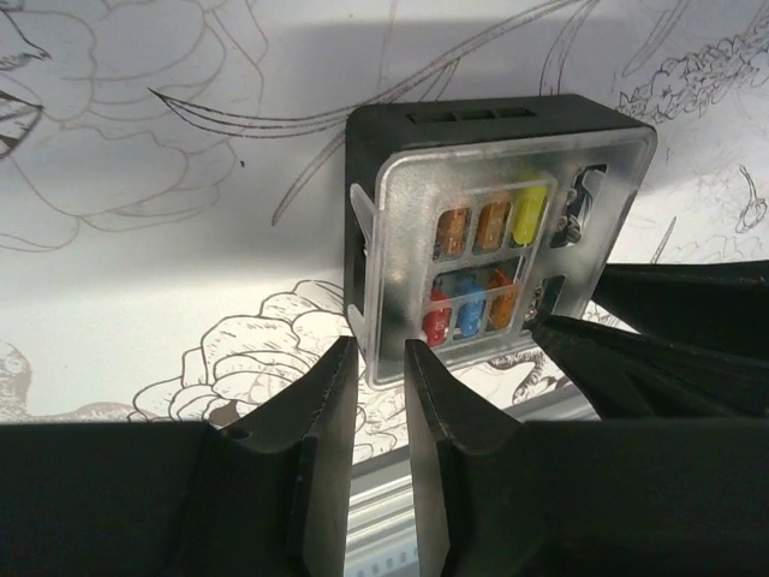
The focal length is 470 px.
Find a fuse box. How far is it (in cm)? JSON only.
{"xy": [493, 228], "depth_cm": 13.4}
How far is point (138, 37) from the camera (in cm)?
10.7
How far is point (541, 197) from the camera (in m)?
0.134
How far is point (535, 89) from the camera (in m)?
0.153
